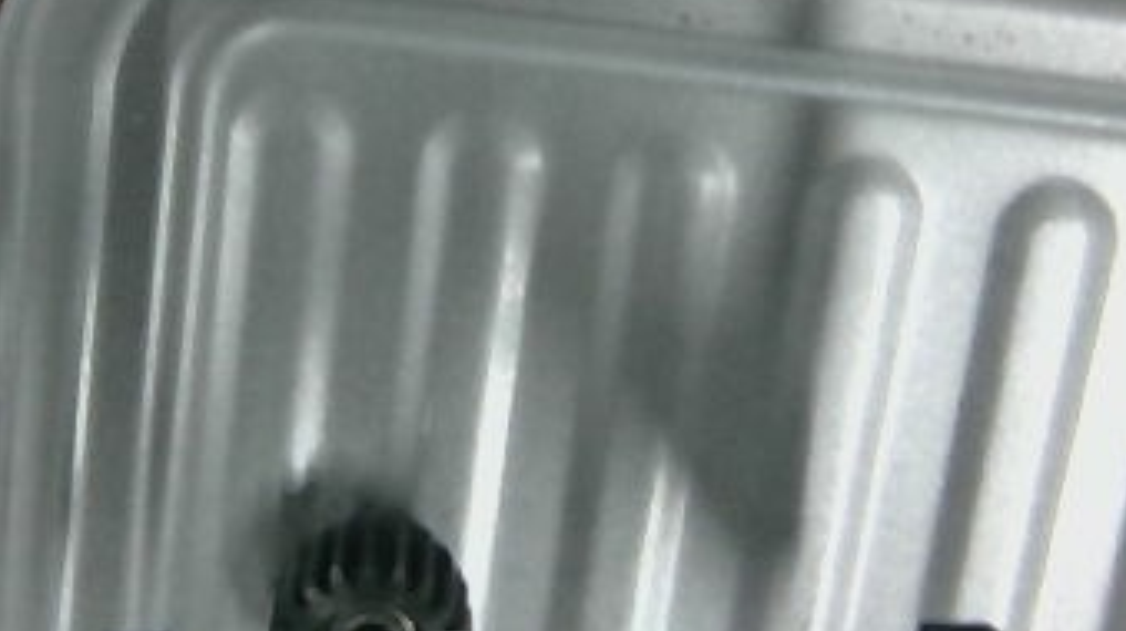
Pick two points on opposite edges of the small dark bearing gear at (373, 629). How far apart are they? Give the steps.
Real size ≈ 2.1 cm
Endpoints: (270, 629), (469, 629)
Apparent size = 469 − 270 = 199 px
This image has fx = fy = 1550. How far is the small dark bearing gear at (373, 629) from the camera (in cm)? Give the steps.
Depth = focal length × real size ÷ apparent size = 1550 × 2.1 ÷ 199 = 16.4 cm
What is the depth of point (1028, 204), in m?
0.16
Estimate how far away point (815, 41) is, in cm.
16.0
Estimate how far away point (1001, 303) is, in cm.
16.4
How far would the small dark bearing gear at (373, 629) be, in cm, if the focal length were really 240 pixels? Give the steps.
Depth = focal length × real size ÷ apparent size = 240 × 2.1 ÷ 199 = 2.5 cm
